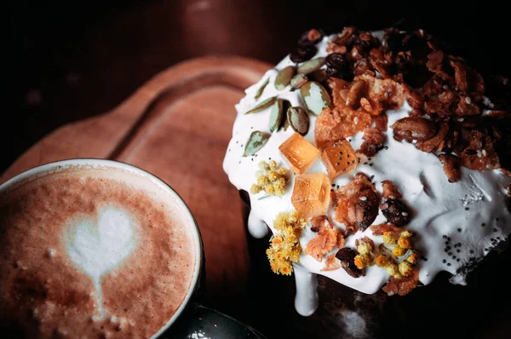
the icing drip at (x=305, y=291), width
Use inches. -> That'd be about 0.3 inches.
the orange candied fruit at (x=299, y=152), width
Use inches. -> That'd be about 0.5 inches.
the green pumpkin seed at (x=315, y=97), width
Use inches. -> That'd be about 0.4 inches.
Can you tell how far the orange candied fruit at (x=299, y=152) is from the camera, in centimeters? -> The depth is 26.8 centimeters.
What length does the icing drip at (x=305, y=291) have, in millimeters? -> Looks like 19 millimeters.
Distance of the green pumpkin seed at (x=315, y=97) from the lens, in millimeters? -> It's 279 millimeters away.
